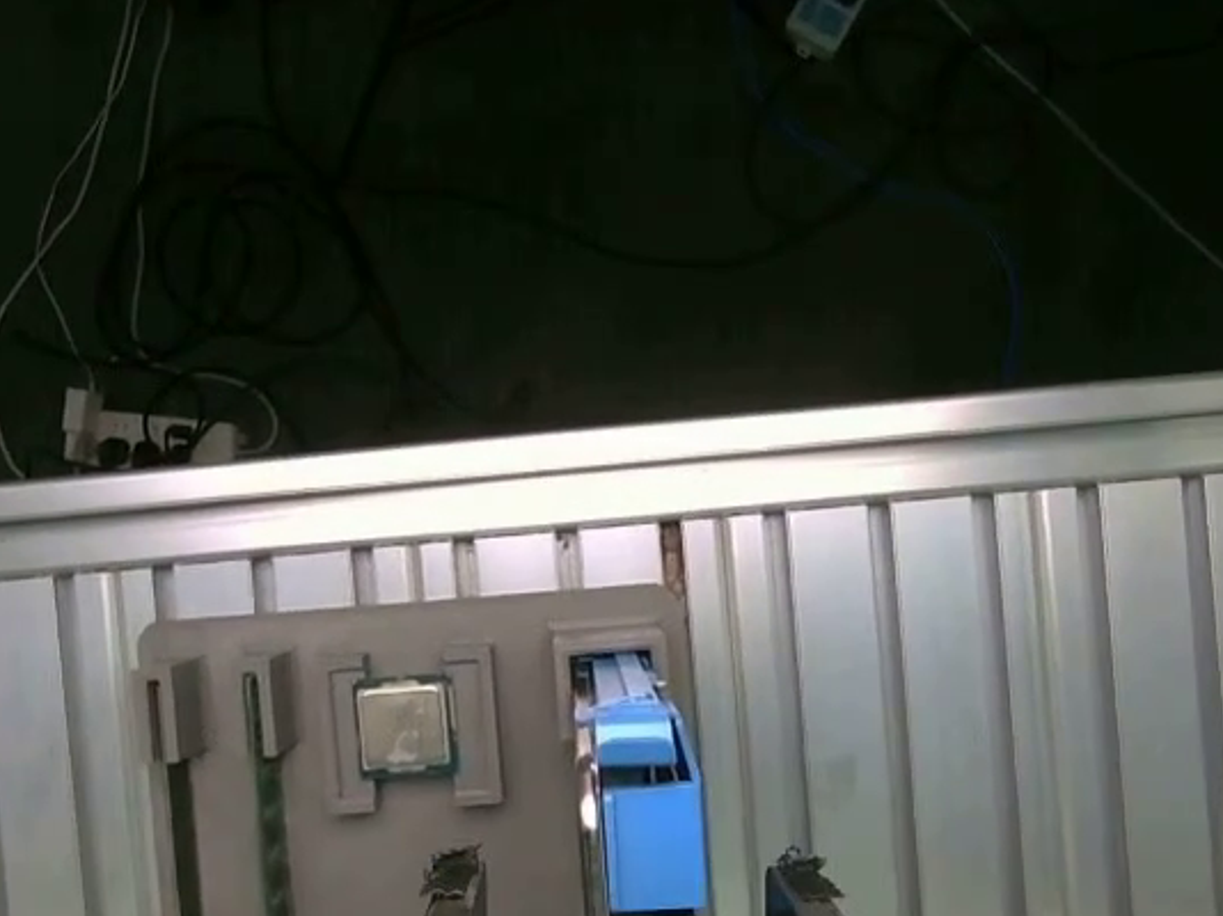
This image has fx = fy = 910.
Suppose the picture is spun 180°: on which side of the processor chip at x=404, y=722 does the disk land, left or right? Left
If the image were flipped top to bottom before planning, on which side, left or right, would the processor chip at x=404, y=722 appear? Left
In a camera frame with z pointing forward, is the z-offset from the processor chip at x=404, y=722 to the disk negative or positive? Negative
